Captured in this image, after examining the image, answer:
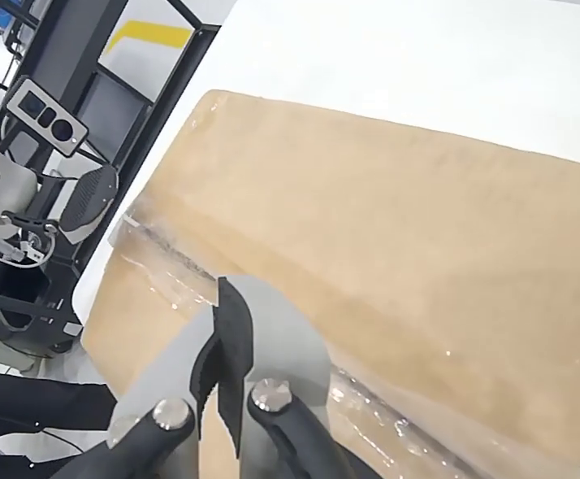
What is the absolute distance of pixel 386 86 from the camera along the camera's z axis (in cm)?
42.7

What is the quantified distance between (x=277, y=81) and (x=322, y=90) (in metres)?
0.078

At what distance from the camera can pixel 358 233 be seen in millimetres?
202

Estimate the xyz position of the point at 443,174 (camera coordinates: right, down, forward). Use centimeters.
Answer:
(6.9, -2.7, 19.0)

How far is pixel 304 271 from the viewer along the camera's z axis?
0.212 metres

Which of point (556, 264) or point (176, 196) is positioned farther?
point (176, 196)

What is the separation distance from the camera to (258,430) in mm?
75

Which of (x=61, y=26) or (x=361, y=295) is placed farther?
(x=61, y=26)

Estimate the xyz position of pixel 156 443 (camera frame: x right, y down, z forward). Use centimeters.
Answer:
(-2.6, 4.0, 7.0)

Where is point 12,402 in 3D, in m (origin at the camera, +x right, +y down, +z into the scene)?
(-0.634, 0.375, 0.792)

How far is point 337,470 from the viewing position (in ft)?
0.212

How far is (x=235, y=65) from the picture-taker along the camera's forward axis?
1.912 feet

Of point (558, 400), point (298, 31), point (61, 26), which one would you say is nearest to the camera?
point (558, 400)

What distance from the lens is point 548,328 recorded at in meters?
0.149

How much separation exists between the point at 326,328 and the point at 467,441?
74 millimetres

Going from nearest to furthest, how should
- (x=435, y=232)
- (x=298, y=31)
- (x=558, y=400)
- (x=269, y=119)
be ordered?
(x=558, y=400), (x=435, y=232), (x=269, y=119), (x=298, y=31)

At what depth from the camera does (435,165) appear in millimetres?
193

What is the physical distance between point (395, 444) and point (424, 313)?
5.6 cm

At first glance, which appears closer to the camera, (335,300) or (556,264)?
(556,264)

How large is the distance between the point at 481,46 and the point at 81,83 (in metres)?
0.588

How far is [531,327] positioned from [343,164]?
0.383 ft

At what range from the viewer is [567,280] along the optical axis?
15.1 centimetres

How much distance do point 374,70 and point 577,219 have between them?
33.1 centimetres
